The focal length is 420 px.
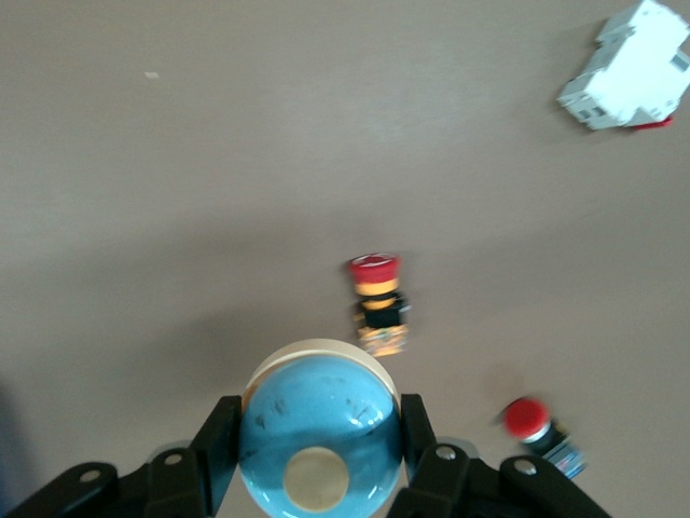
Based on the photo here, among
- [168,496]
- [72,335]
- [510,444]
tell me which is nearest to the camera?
[168,496]

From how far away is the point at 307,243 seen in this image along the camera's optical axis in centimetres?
33.5

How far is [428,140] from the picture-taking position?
0.328 meters

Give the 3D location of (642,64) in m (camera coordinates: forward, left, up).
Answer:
(0.298, -0.212, 0.142)

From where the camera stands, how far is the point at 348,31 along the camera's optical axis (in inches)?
12.11

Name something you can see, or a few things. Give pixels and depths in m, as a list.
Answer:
- blue bell [317,431]: 0.128 m

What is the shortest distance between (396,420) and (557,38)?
12.81 inches

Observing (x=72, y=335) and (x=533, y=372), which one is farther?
(x=533, y=372)

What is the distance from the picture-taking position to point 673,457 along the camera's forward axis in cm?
41.0

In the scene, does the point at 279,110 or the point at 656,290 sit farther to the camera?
the point at 656,290

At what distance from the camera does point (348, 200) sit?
0.332 m

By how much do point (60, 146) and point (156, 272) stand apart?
4.48 inches

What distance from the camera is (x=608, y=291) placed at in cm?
36.9

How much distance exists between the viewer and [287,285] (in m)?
0.340

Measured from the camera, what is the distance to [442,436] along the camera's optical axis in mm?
381

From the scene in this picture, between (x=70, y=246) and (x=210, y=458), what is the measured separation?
272mm

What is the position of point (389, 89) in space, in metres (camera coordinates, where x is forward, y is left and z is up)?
(0.318, -0.032, 0.131)

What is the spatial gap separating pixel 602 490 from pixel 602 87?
37.7 cm
